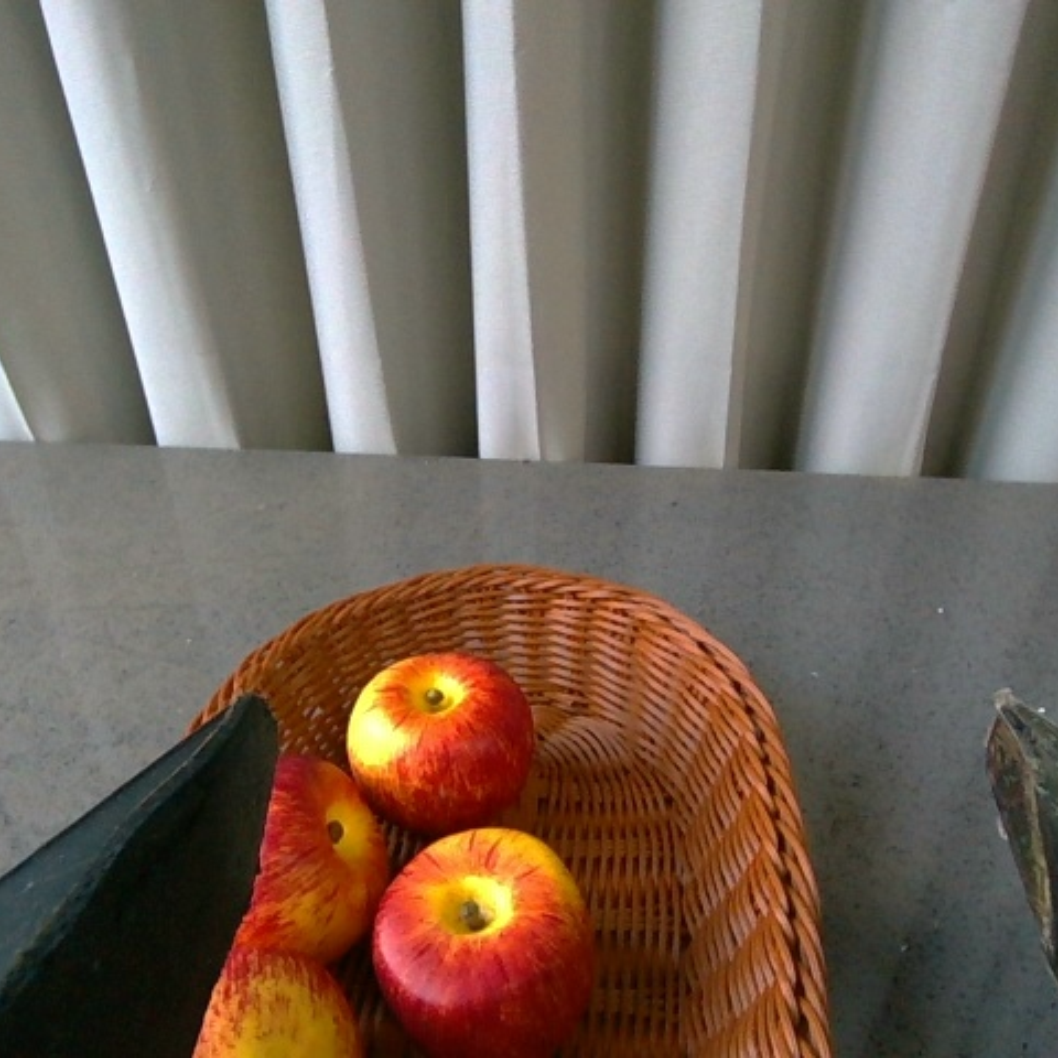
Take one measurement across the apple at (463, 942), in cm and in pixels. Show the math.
True span: about 6.6 cm
Edges: (373, 942), (591, 942)
Apparent span = 591 - 373 = 218 px
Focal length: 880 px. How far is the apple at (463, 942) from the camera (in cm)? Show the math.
Distance = focal length * true span / apparent span = 880 * 6.6 / 218 = 26.6 cm
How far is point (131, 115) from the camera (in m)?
0.559
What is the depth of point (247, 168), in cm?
62.8
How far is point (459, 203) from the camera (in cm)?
62.9
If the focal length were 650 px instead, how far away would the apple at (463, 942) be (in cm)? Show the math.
Distance = focal length * true span / apparent span = 650 * 6.6 / 218 = 19.7 cm
